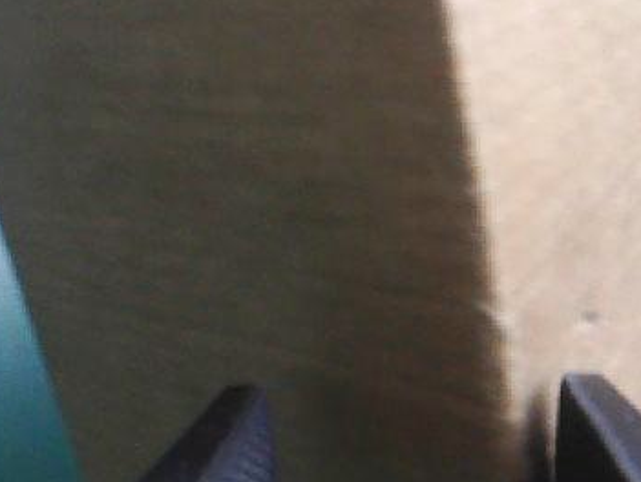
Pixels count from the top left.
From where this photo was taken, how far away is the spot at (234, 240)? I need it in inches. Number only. 5.0
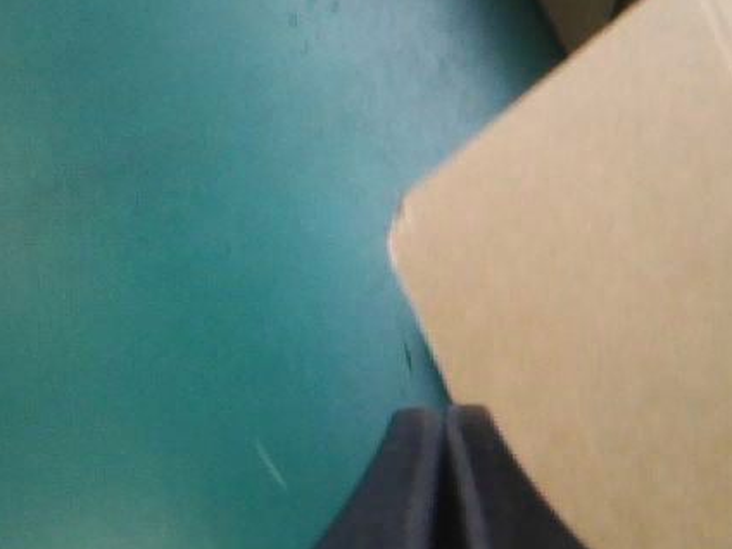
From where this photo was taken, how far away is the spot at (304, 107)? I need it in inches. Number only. 11.7
